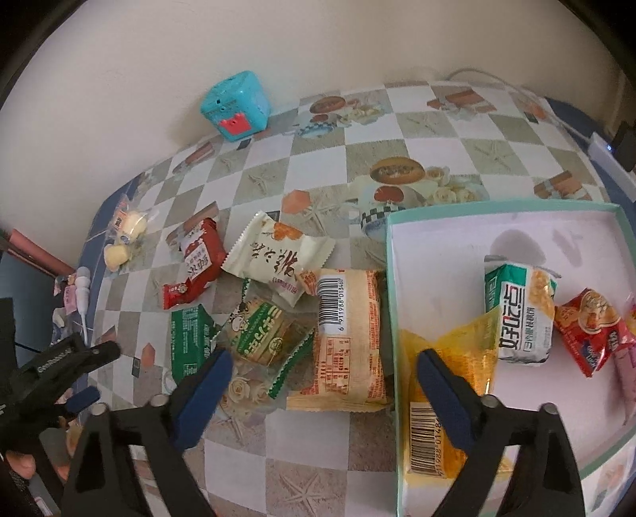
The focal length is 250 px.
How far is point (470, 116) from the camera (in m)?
0.215
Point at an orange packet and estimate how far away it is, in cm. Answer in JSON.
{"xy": [346, 338], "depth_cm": 13.1}
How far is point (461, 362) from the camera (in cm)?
10.7
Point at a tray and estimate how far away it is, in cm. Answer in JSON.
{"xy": [392, 278], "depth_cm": 15.0}
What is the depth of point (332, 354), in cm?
12.8
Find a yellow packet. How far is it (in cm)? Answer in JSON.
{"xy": [476, 358], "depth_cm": 10.6}
